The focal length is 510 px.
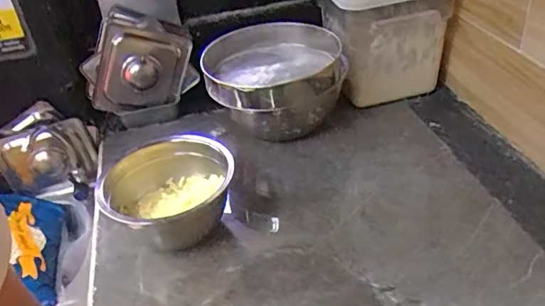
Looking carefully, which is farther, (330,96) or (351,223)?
(330,96)

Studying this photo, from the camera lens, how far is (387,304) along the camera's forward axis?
2.094ft

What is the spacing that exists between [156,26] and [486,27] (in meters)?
0.629

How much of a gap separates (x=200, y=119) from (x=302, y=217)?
0.310 metres

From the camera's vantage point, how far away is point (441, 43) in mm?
965

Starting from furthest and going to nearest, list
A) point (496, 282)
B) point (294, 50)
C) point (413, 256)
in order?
point (294, 50), point (413, 256), point (496, 282)

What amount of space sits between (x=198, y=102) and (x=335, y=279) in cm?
51.2

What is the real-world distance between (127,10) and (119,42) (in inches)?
3.43

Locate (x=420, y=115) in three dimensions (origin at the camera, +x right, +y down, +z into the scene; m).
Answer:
(0.281, -0.071, 0.958)

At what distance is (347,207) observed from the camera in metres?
0.808

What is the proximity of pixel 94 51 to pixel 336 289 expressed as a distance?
674mm

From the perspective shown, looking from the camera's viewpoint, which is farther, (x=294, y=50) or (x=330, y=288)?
(x=294, y=50)

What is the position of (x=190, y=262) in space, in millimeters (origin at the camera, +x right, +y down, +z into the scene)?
(-116, 156, 717)

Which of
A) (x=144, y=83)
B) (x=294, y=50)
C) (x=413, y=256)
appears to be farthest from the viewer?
(x=144, y=83)

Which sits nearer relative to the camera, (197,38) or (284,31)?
(284,31)

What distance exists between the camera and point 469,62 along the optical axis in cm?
94.8

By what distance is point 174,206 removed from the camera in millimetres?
757

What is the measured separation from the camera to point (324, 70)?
911 millimetres

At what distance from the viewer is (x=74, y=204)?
1.002 m

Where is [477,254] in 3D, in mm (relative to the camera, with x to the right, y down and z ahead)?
(282, 139, 695)

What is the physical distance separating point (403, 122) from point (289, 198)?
0.260 m

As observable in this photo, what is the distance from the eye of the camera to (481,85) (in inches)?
36.74

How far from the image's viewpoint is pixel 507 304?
2.021 feet
